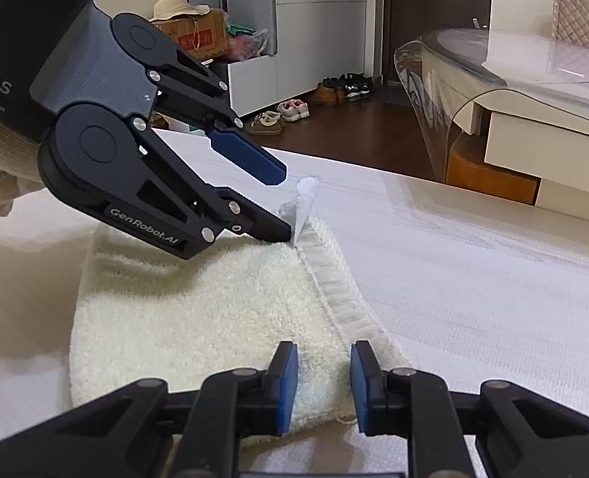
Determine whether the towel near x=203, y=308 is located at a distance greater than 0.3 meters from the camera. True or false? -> false
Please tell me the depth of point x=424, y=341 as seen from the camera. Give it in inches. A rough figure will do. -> 7 inches
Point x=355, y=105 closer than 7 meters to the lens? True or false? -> true
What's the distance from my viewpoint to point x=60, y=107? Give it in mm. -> 144 millimeters
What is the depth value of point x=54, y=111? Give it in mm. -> 141 millimeters
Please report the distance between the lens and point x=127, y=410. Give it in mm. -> 74 millimeters
